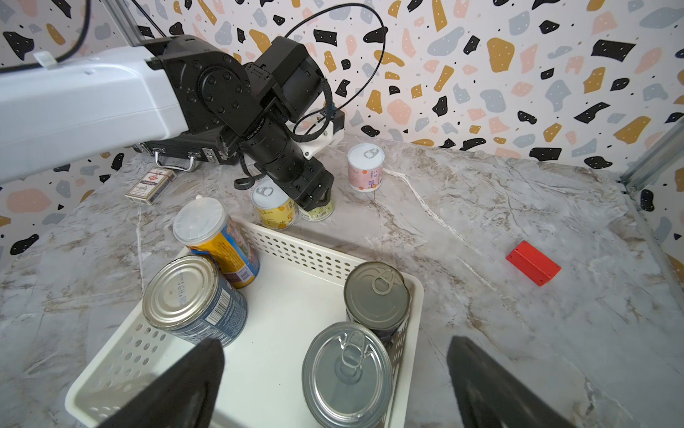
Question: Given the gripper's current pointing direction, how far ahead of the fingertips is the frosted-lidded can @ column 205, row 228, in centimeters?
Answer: 19.2 cm

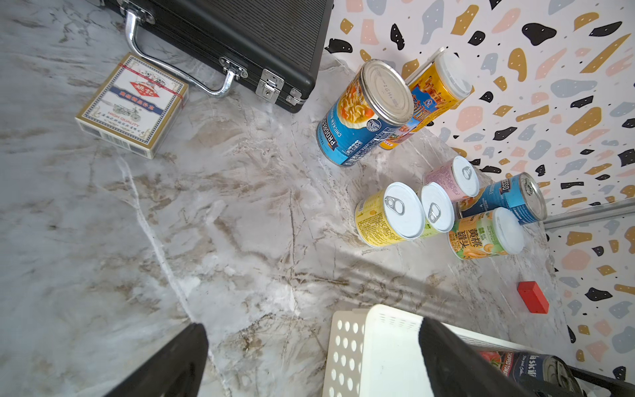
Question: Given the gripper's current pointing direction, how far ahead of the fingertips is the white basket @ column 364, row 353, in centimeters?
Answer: 5.4 cm

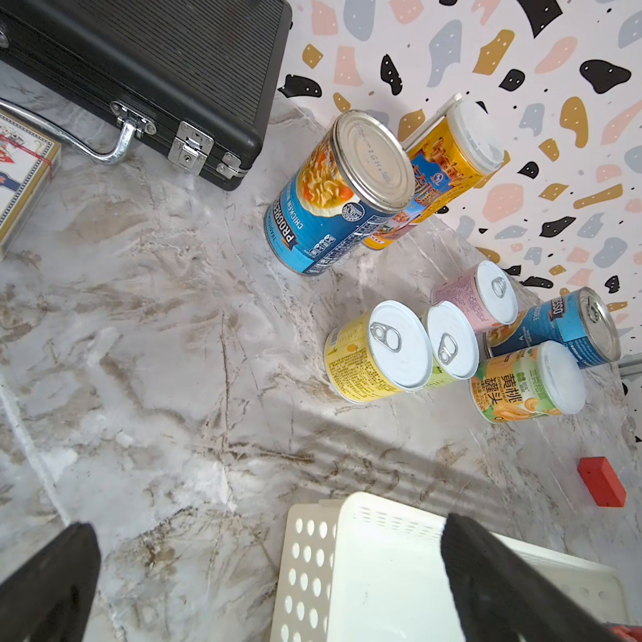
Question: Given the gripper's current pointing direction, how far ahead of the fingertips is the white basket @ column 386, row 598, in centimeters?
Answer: 10.9 cm

